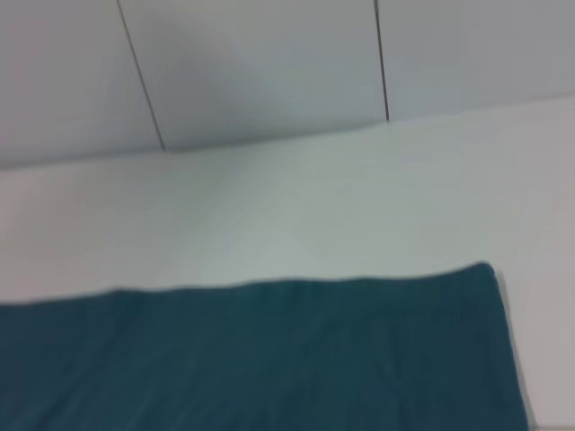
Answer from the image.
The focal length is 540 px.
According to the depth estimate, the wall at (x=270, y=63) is 83.0cm from the camera.
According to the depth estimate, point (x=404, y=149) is 73.7cm from the camera.
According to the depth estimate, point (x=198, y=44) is 84.6cm from the camera.
